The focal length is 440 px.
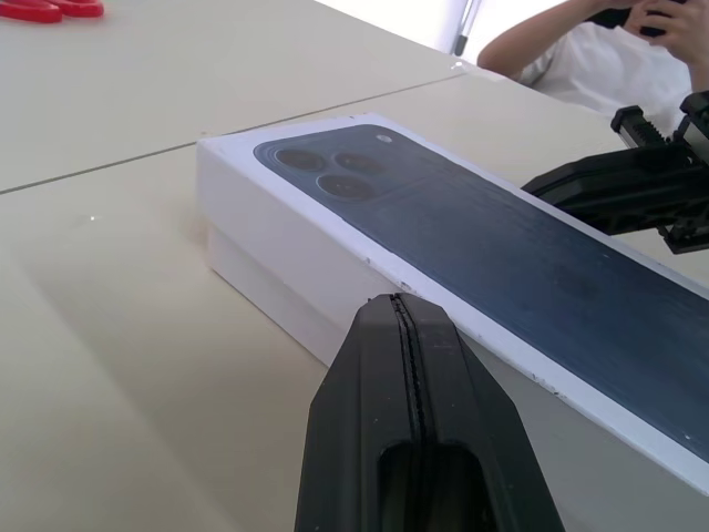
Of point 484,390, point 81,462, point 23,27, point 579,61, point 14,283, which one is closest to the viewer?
point 484,390

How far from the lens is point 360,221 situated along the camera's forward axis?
11.7 centimetres

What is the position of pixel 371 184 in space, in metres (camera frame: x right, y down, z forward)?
(0.005, -0.026, 0.134)

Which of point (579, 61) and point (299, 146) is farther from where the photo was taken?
point (579, 61)

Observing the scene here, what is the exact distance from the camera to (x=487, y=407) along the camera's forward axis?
0.216 feet

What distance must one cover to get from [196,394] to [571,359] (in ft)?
0.315

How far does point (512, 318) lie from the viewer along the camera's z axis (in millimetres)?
102

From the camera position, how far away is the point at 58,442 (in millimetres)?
103

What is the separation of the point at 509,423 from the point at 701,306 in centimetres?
10.6

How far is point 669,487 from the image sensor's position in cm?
8.2

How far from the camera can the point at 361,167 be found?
0.465 feet

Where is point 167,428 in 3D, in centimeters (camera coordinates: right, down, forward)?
(-4.8, 4.1, 11.1)

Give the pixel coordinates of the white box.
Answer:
(273,290)

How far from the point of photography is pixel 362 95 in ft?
1.187

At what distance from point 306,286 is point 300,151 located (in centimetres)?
4.5

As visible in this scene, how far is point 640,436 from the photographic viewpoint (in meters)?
0.085

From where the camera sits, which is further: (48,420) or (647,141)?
(647,141)

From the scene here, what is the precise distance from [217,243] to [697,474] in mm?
141
